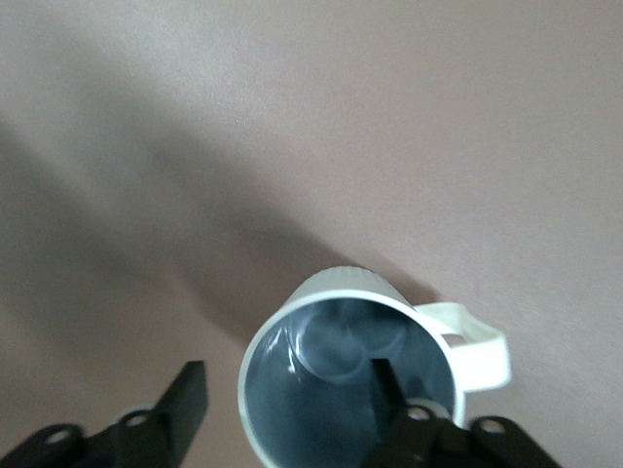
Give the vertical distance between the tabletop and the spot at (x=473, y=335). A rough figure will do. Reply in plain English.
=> The spot at (x=473, y=335) is 16mm above the tabletop.
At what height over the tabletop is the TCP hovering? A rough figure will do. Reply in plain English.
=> To bring its tips level with the tabletop, the hand must descend 67mm.
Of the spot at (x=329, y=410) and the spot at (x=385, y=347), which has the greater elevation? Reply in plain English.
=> Of the spot at (x=329, y=410) and the spot at (x=385, y=347), the spot at (x=329, y=410) is higher.
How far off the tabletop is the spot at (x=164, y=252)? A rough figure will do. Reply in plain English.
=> Measured up from the tabletop, the spot at (x=164, y=252) is at 0mm.
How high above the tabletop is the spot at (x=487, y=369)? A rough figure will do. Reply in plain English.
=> The spot at (x=487, y=369) is 43mm above the tabletop.
